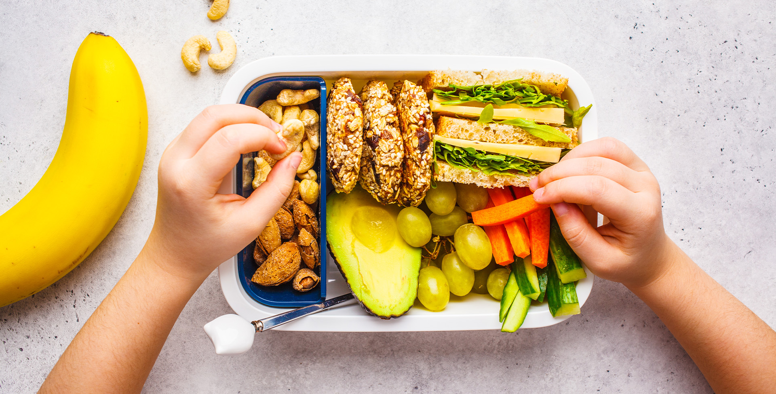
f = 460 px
object width the blue food container: 5 cm
the bread slice at x=494, y=77 vs the blue food container (larger): the blue food container
breadth of the sandwich at x=500, y=124: 8 cm
